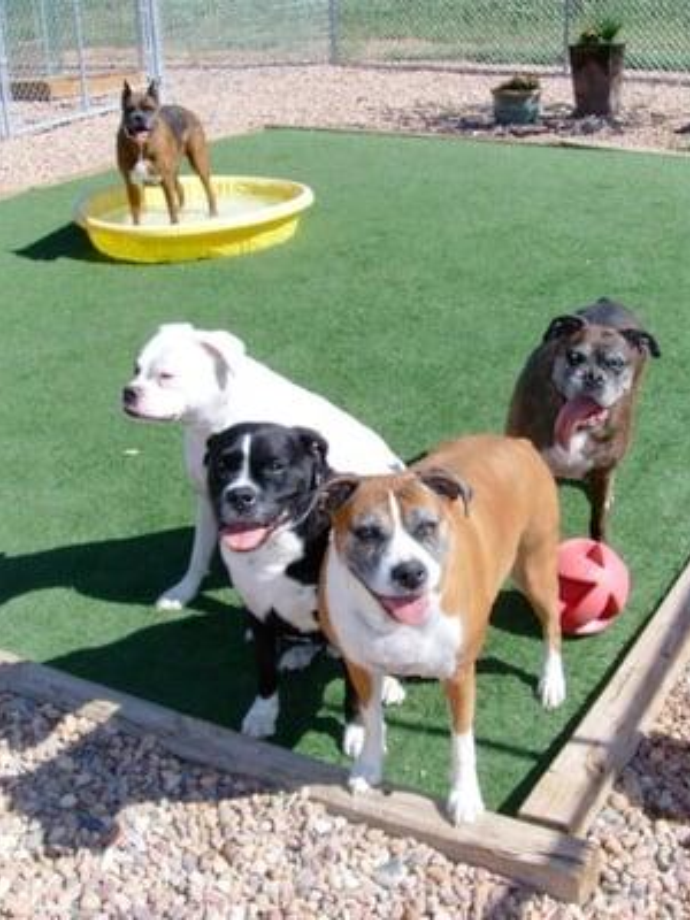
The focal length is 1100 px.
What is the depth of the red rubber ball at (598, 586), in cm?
394.5
